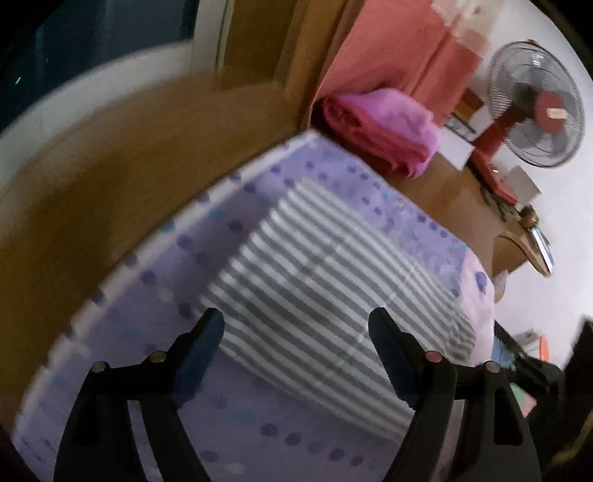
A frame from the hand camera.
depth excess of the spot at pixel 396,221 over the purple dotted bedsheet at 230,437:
152 mm.
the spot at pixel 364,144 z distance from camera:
311 mm.
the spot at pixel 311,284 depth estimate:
166 mm.
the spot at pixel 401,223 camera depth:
266 mm.
